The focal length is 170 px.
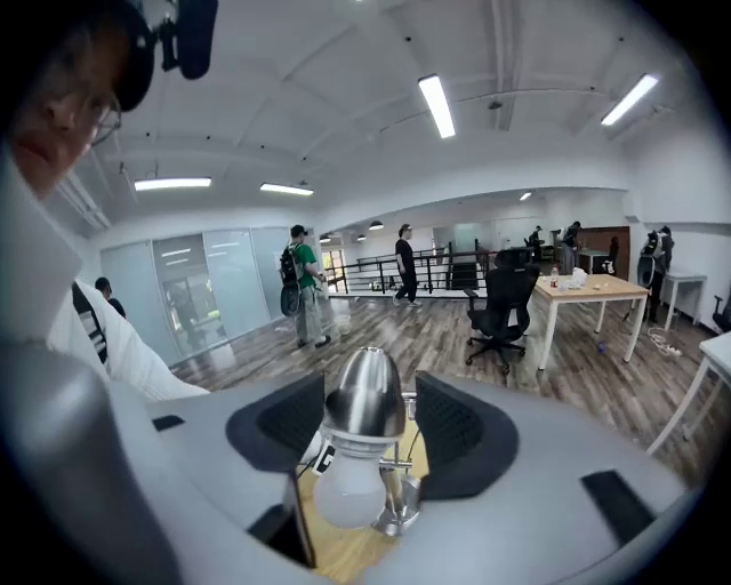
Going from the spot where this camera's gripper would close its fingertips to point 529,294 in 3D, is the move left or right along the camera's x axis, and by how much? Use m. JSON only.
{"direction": "right", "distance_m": 1.354}

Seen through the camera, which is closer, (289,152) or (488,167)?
(488,167)

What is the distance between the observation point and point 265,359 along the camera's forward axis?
228.3 centimetres

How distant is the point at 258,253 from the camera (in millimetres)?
3819

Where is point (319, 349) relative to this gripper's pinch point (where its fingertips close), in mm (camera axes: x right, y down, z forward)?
(-719, 845, 2330)

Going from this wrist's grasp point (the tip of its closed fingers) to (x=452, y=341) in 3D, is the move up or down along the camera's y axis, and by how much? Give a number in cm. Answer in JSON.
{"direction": "down", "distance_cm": 61.7}

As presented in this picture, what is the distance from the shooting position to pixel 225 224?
314.3cm

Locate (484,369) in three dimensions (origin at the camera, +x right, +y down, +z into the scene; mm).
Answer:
(1142, 793, 1412)

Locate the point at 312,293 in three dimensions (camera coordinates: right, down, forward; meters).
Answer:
(-0.811, 0.064, 2.442)

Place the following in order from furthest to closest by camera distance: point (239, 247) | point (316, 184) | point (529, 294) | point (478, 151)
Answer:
point (316, 184)
point (239, 247)
point (478, 151)
point (529, 294)

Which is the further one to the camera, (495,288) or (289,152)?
(289,152)

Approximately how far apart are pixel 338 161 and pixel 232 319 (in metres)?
4.459

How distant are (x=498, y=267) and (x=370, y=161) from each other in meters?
4.000

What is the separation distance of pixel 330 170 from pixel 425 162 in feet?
7.804

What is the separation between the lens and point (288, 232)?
14.741 feet

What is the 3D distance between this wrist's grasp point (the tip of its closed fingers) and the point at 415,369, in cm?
183.5

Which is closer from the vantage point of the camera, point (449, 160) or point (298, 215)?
point (449, 160)

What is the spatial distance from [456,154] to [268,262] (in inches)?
195.25

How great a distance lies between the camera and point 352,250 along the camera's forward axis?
5606mm

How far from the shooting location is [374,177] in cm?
382.6

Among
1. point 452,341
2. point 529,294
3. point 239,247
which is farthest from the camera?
point 239,247

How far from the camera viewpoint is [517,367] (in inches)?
50.38

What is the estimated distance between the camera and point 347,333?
9.262 ft

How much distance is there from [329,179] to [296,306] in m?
4.053

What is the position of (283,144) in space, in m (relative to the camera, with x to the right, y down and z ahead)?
(-1.694, -2.902, 2.668)

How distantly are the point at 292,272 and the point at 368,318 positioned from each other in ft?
5.531

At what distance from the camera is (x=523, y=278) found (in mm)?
1068
